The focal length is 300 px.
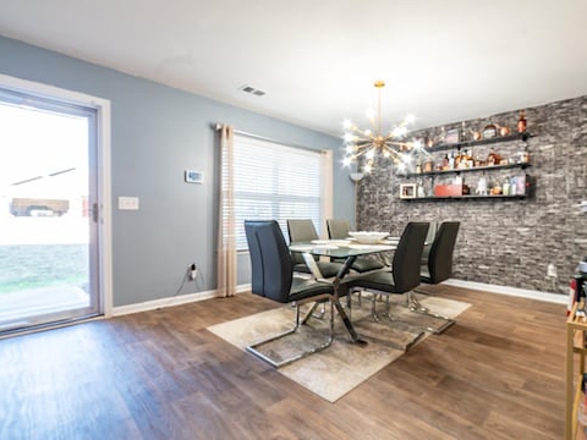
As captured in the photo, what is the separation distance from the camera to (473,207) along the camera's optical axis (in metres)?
4.14

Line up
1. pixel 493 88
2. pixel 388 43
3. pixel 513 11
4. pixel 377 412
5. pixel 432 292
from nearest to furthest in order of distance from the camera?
pixel 377 412
pixel 513 11
pixel 388 43
pixel 493 88
pixel 432 292

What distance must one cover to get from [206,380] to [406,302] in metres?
2.40

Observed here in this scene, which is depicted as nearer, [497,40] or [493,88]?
[497,40]

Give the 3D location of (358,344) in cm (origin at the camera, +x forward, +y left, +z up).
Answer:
(238, -55, -102)

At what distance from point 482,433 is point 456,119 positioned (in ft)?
13.7

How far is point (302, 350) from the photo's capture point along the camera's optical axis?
2.33m

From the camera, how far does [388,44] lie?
248 centimetres

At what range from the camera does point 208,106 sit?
13.1 feet

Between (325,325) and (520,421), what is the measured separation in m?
1.67

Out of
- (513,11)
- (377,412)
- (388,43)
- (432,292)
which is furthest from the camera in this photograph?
(432,292)

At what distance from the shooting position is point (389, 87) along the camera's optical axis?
130 inches

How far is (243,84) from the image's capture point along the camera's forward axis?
11.6ft

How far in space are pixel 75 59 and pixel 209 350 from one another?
10.0 feet

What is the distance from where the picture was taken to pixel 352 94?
11.8 ft

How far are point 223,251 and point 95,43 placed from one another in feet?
7.95

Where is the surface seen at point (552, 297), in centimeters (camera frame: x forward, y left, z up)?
(337, -330, -99)

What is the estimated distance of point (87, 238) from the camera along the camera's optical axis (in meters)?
3.36

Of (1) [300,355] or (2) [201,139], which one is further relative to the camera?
(2) [201,139]

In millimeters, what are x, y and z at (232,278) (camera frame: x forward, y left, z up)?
(4039, 758, -768)

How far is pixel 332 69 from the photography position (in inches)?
117

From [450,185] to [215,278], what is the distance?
366 cm

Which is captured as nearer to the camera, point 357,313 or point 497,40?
point 497,40
